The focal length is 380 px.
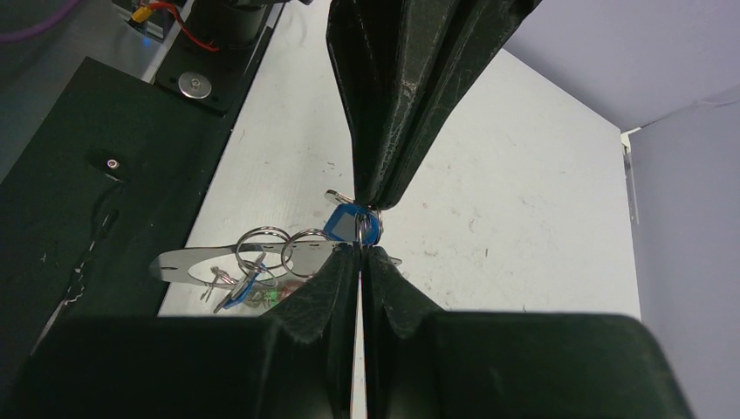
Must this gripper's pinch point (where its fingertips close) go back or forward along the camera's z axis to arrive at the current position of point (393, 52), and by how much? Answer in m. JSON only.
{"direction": "back", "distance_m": 0.028}

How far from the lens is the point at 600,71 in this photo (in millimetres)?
696

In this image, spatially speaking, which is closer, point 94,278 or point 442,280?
point 94,278

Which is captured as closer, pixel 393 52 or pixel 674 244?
pixel 393 52

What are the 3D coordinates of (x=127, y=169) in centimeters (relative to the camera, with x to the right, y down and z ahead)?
(-20.5, -3.4, 32.1)

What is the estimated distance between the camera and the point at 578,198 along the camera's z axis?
0.647 m

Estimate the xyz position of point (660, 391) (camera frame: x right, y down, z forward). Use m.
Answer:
(0.024, 0.015, 0.031)

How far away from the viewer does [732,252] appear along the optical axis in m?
0.593

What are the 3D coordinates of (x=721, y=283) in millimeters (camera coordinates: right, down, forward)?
(560, 117, 592)

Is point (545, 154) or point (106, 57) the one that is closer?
point (106, 57)

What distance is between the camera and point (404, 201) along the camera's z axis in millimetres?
460

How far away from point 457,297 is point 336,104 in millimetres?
274

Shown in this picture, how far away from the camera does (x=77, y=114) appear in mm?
313

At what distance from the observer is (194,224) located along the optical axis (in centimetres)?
33.6

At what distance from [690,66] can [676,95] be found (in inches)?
2.80

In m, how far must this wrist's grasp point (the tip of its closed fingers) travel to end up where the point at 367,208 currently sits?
0.020

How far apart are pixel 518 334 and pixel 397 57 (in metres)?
0.101

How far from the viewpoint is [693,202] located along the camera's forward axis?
667mm

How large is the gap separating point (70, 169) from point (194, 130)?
0.340 ft

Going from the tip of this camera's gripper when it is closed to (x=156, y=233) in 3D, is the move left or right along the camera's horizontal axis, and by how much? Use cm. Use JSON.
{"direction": "left", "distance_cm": 17.5}

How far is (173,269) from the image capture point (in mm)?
318

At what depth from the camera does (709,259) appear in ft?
2.023

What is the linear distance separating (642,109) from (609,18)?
0.252 m

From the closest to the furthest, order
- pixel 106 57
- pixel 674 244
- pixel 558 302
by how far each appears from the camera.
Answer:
pixel 106 57 < pixel 558 302 < pixel 674 244

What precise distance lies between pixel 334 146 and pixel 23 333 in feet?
1.016

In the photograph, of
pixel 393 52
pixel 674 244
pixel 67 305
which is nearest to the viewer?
pixel 393 52

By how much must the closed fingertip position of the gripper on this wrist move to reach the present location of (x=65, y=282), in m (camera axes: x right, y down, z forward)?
(-0.222, 0.036, 0.129)
